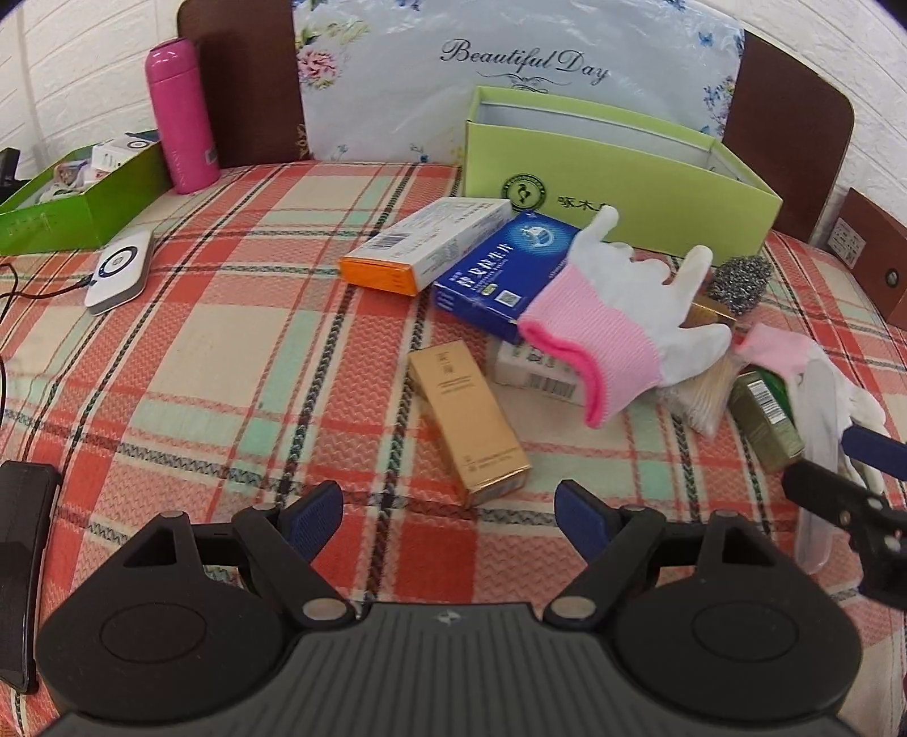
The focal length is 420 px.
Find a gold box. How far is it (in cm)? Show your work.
Location: (467, 423)
Endpoints: (438, 432), (499, 405)
Size in the image = sqrt((499 - 438)**2 + (432 - 405)**2) = 67 px
Actual size ~ 3.1 cm
Depth = focal length * actual size / size in the image = 420 * 3.1 / 67 = 19.4 cm
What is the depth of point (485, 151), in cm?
27.6
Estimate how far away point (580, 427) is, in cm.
21.3
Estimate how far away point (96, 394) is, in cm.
20.5
